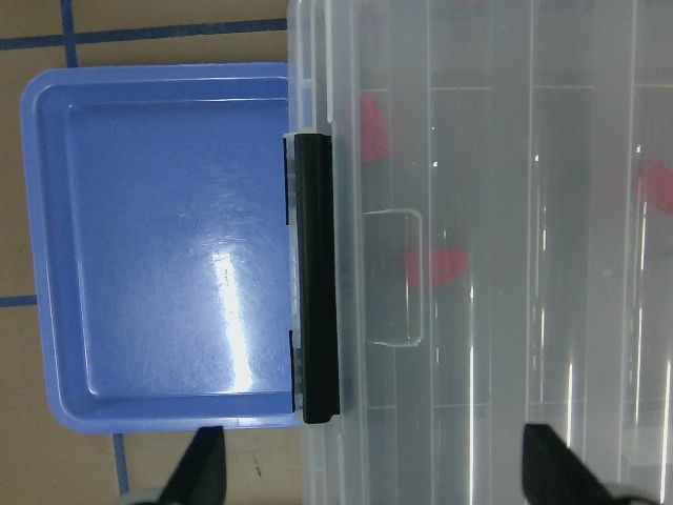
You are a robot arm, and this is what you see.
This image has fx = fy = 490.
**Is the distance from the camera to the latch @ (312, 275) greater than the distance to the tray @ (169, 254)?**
no

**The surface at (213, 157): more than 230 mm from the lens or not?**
yes

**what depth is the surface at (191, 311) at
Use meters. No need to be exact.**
Relative to the camera, the surface at (191, 311) sits at a depth of 0.47 m.

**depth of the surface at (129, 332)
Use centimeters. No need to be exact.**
Measured from the camera, the surface at (129, 332) is 47 cm away.

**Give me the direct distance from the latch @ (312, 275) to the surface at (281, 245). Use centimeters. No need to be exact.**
Going straight from the latch @ (312, 275) to the surface at (281, 245) covers 18 cm.

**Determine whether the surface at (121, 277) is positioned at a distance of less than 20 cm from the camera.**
no

